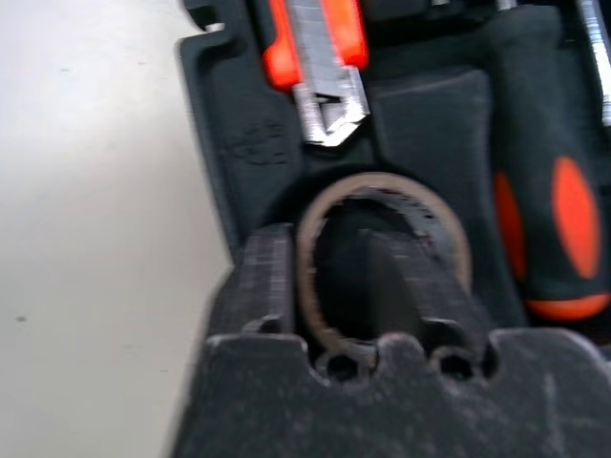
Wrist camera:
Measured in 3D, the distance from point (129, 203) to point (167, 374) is six centimetres.
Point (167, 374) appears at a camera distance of twelve centimetres.
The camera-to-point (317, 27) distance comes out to ten centimetres.
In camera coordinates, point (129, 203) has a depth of twelve centimetres.
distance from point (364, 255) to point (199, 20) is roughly eight centimetres
